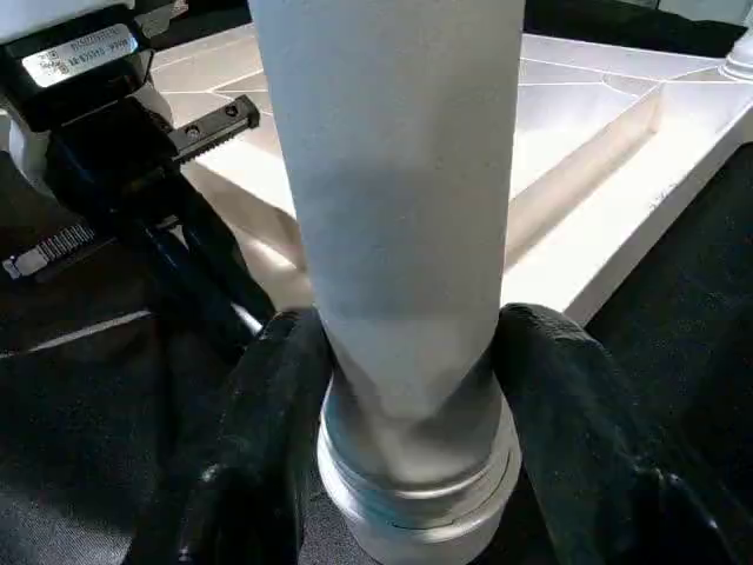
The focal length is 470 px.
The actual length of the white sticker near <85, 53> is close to four centimetres.
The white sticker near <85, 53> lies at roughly eighteen centimetres from the camera.
